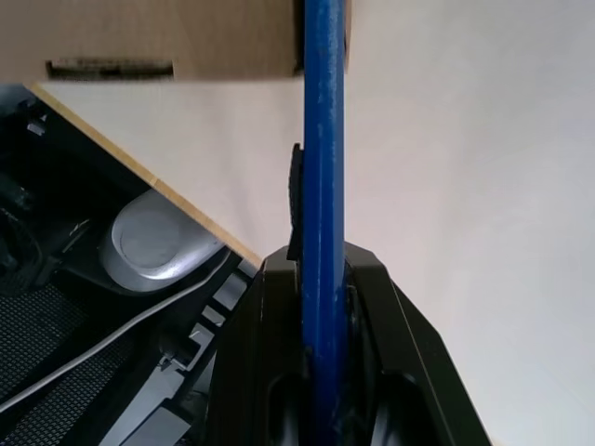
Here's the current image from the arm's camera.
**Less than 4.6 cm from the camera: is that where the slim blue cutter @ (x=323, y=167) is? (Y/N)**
N

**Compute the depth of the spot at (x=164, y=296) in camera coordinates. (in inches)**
The depth is 13.0 in.

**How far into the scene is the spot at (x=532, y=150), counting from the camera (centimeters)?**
Maybe 13.6 cm.

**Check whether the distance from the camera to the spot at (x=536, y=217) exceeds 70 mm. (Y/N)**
Y

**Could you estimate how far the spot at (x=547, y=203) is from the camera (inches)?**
Roughly 5.6 in from the viewpoint.

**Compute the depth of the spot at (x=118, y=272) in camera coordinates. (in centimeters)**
The camera is 30.2 cm from the spot at (x=118, y=272).

